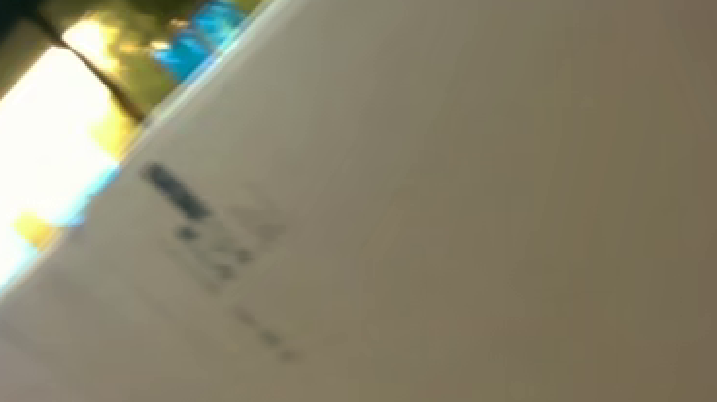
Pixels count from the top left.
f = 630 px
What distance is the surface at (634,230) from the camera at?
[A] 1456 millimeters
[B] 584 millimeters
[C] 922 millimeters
B
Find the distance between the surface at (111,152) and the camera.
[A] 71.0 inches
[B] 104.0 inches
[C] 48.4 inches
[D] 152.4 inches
B
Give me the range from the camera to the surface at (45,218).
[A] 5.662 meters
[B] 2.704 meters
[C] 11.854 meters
B
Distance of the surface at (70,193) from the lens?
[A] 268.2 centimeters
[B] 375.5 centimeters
A
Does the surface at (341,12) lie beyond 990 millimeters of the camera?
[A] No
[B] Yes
A
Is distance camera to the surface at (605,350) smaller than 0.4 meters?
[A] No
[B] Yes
A
